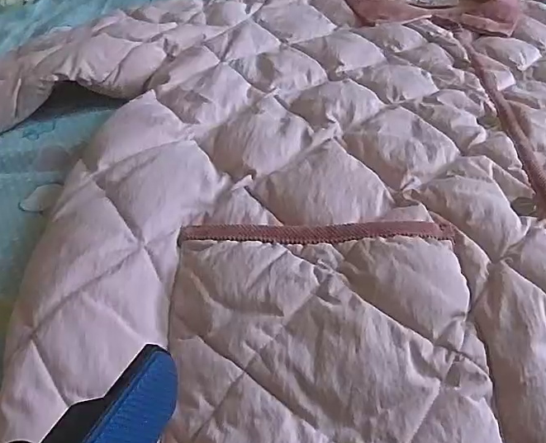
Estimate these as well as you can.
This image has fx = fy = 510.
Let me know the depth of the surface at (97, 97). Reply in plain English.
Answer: 17.2 in or so.
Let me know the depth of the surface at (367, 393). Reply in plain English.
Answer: 7.9 in or so.
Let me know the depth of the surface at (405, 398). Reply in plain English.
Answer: 7.8 in or so.
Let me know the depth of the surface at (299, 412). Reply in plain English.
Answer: 7.9 in or so.
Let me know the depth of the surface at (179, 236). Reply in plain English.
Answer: 10.6 in or so.
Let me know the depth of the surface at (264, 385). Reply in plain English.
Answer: 8.2 in or so.
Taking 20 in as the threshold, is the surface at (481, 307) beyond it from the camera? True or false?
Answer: False.
